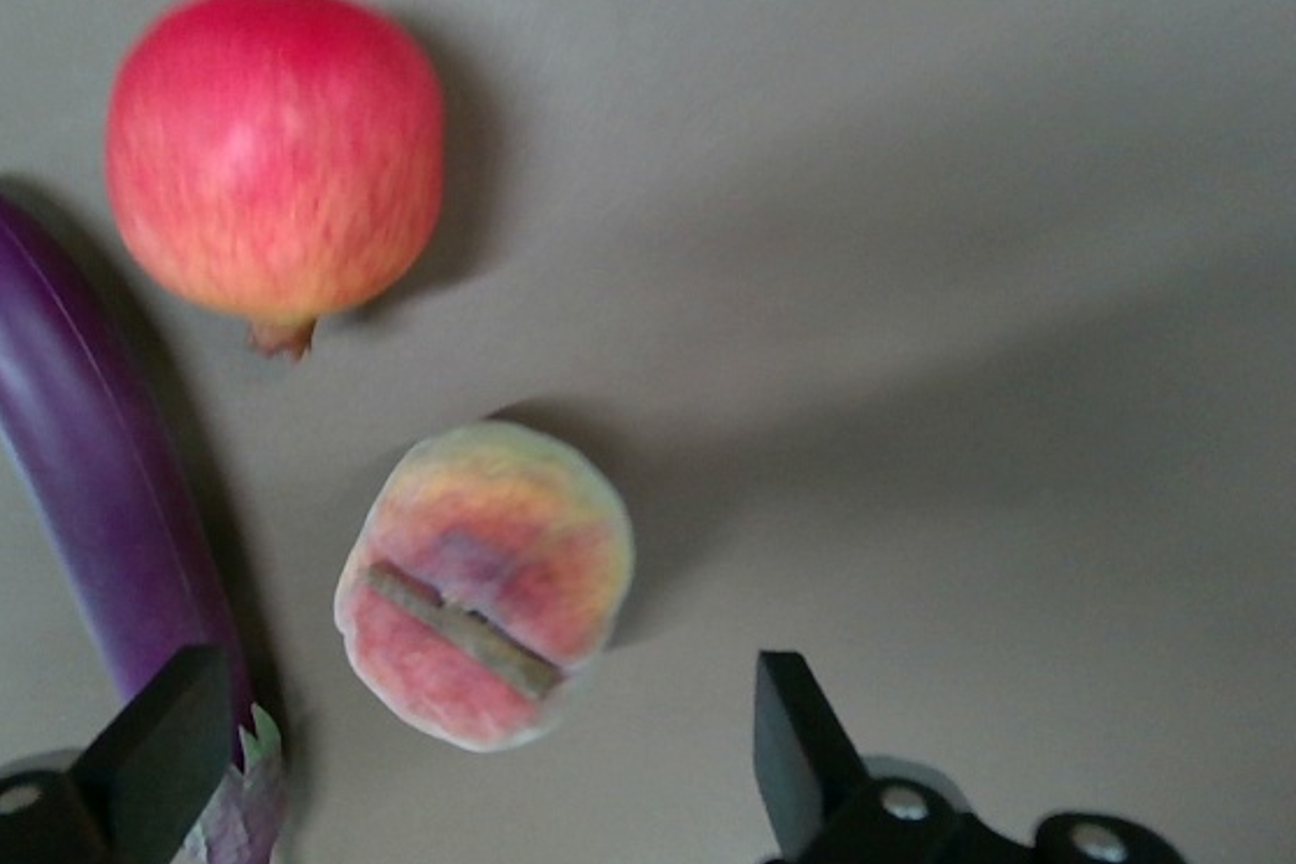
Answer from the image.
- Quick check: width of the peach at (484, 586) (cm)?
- A gripper closing on the peach at (484, 586) needs an opening of about 6.4 cm.
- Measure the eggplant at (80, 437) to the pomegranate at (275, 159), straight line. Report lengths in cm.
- As the crow flies, the eggplant at (80, 437) to the pomegranate at (275, 159) is 11.1 cm.
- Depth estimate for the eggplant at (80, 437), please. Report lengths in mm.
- In camera coordinates, the eggplant at (80, 437) has a depth of 237 mm.
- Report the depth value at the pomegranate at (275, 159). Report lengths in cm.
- Along the camera's viewing axis, the pomegranate at (275, 159) is 17.8 cm out.
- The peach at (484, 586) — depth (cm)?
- The camera sees the peach at (484, 586) at a depth of 20.5 cm.
